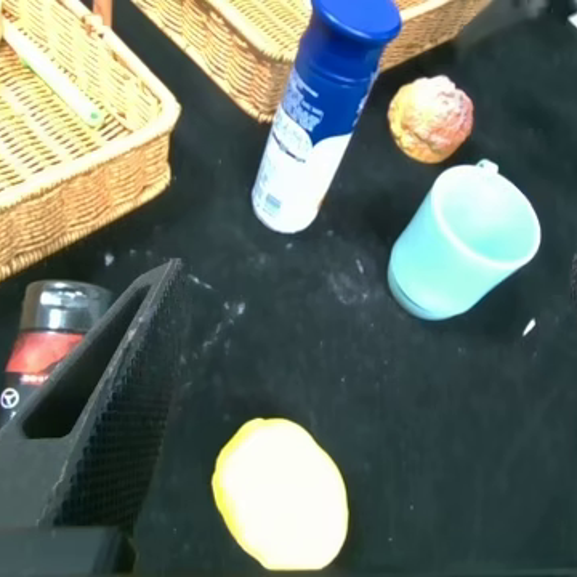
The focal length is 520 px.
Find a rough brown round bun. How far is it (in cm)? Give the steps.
Location: (431, 121)
Edge pixels: (399, 88), (459, 149)
Apparent span = sqrt((459 - 399)^2 + (149 - 88)^2) = 86 px
Real span: about 7.7 cm
Depth = focal length * real span / apparent span = 520 * 7.7 / 86 = 46.6 cm
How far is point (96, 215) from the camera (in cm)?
33.4
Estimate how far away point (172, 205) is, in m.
0.372
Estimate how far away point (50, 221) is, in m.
0.305
